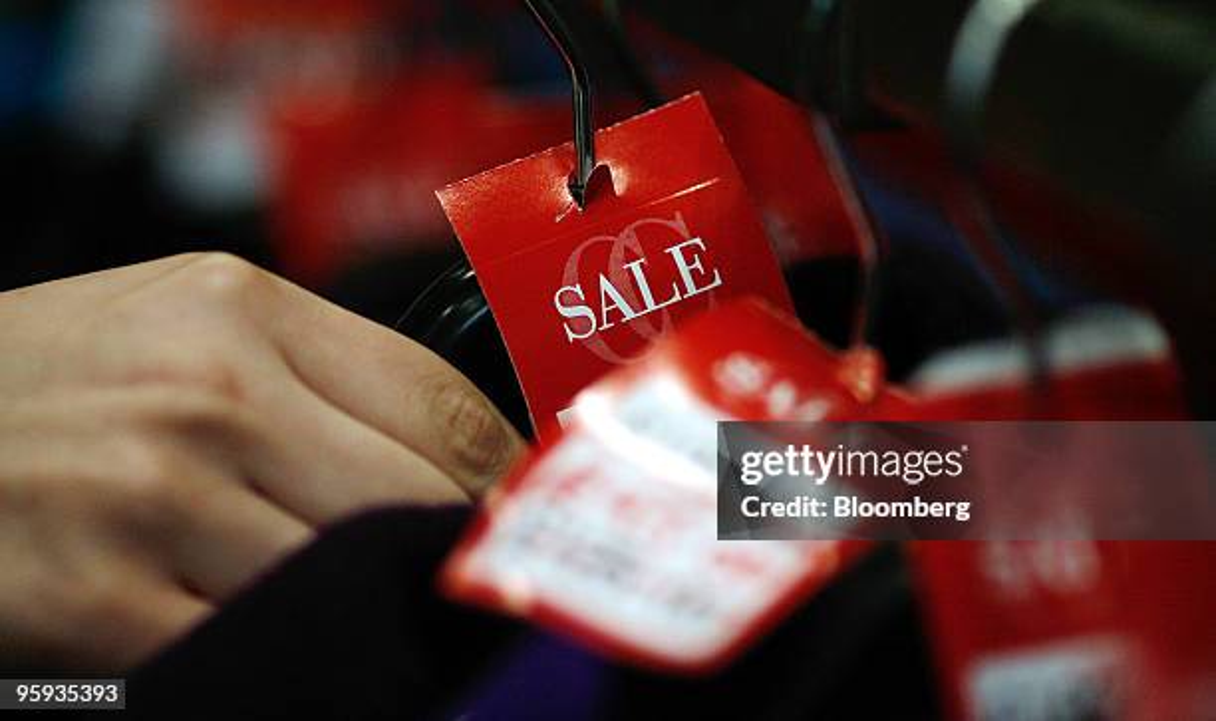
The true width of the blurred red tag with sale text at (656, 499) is 5 cm.
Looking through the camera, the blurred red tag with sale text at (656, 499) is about 41 cm away.
